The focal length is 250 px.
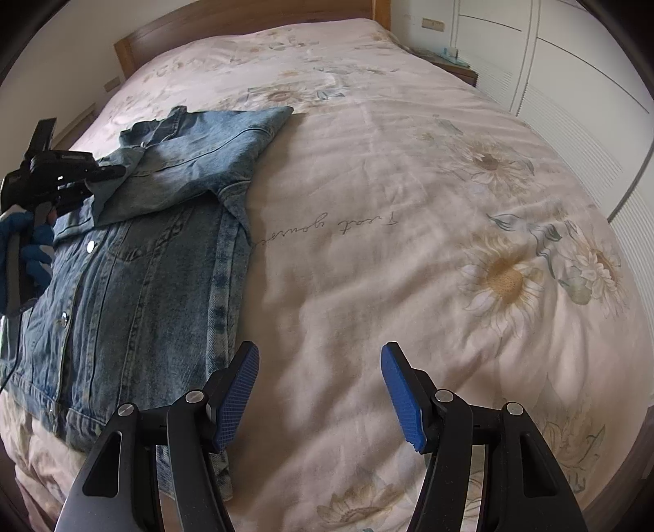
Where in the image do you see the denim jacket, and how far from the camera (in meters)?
(135, 262), 0.194 meters

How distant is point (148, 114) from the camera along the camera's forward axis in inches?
18.48

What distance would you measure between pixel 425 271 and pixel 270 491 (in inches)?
7.25

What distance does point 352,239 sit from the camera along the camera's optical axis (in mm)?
194

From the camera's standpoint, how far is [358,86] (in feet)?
1.235

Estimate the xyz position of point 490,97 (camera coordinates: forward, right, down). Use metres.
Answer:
(0.381, 0.398, -0.434)

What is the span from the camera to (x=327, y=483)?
0.374 ft

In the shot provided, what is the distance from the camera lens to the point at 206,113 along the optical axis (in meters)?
0.352

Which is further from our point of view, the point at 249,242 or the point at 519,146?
the point at 519,146

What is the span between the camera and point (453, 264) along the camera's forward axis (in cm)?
17.5

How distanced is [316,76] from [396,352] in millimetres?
594

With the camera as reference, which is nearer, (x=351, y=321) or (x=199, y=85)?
(x=351, y=321)

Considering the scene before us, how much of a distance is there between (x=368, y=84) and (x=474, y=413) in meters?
0.539

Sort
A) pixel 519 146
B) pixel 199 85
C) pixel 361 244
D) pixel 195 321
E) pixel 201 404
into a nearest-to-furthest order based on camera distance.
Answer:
pixel 201 404
pixel 195 321
pixel 361 244
pixel 519 146
pixel 199 85

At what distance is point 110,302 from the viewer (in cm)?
17.2

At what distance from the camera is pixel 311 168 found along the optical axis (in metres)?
0.241

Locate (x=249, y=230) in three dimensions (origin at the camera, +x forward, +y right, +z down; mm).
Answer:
(203, -63, -41)

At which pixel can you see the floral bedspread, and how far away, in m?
(408,204), 0.209 m

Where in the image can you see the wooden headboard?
(245,20)

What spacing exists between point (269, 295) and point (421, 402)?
12.9 centimetres
